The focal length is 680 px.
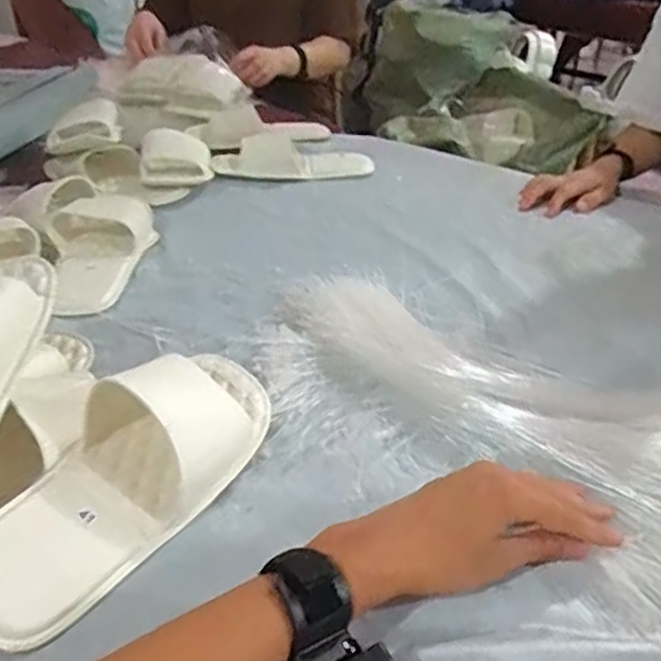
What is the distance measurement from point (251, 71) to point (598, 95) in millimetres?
668

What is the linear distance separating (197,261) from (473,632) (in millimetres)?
507

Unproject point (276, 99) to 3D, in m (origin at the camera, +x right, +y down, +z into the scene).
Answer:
(-0.119, -0.506, 1.492)

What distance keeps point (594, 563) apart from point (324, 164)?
72.7cm

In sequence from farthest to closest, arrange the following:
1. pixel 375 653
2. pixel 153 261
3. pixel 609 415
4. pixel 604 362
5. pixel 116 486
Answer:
pixel 153 261
pixel 604 362
pixel 609 415
pixel 116 486
pixel 375 653

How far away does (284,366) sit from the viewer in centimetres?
58.7

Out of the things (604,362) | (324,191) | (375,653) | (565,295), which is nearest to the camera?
(375,653)

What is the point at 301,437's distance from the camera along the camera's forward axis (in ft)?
1.73

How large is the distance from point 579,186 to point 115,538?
2.367ft

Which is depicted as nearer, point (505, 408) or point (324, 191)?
point (505, 408)

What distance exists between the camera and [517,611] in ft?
1.34

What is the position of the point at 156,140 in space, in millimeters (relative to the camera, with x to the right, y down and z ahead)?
(-245, -268, 959)

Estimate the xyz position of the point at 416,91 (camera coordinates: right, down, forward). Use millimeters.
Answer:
(334, -929, 2645)

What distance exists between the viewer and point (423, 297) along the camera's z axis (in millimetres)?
700

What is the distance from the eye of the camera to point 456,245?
854 mm

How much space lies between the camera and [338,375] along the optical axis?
582 mm

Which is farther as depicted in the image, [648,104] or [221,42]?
[221,42]

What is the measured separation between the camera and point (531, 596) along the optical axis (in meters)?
0.41

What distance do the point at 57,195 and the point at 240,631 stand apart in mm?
678

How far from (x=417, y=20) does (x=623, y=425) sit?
2346 mm

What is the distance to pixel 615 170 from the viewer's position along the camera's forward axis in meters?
0.95

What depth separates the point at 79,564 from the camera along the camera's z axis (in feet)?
1.39

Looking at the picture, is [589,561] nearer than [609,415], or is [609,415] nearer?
[589,561]
